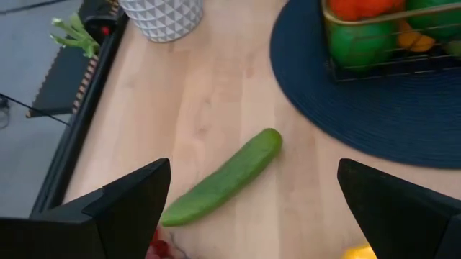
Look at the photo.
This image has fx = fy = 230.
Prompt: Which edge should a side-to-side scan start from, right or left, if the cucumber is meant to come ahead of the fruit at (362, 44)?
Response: Left.

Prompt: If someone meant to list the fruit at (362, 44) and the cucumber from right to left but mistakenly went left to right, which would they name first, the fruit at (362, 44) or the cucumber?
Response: The cucumber.

